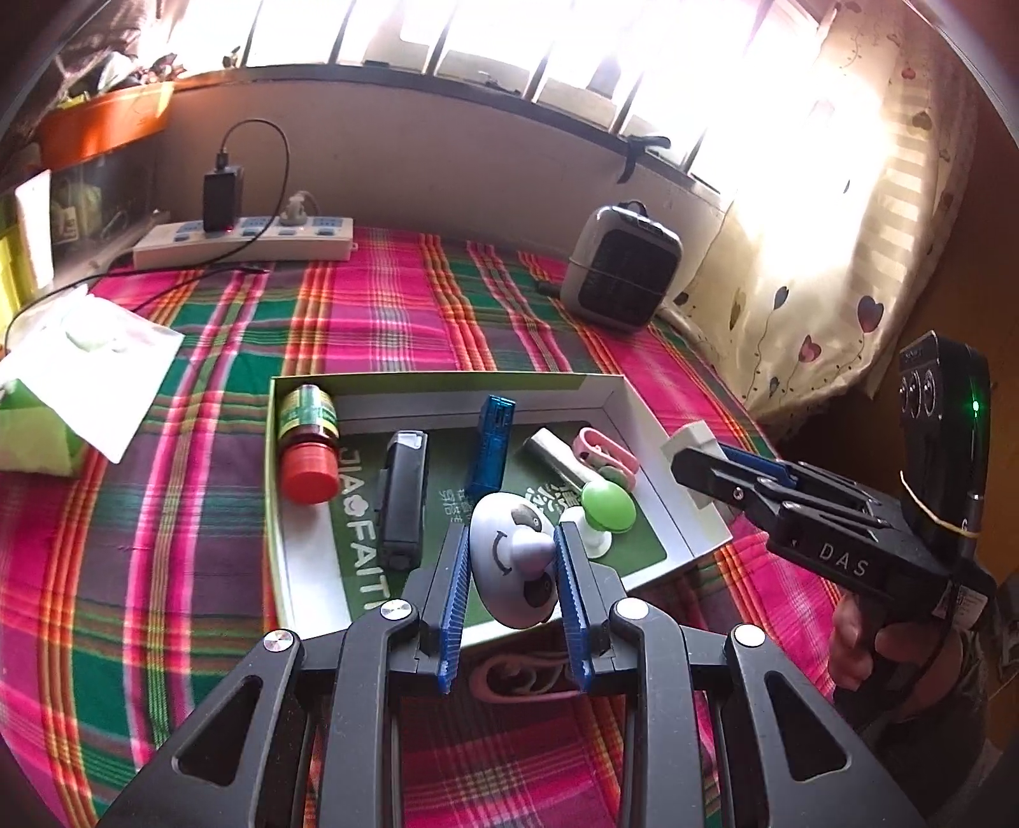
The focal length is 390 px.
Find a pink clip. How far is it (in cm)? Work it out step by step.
Location: (605, 453)
Opposite edges: (576, 437), (635, 476)
Span in pixels = sqrt((635 - 576)**2 + (476 - 437)**2) = 71 px
Actual span ~ 4.6 cm
Distance = focal length * actual span / span in pixels = 390 * 4.6 / 71 = 25.3 cm
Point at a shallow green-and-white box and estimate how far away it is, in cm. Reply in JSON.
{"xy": [440, 381], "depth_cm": 22.6}
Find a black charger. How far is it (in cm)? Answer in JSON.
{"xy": [222, 199], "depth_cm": 26.1}
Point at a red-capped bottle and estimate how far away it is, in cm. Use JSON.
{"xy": [309, 445], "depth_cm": 16.4}
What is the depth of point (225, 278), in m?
0.276
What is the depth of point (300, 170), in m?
0.391
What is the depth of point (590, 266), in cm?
38.0
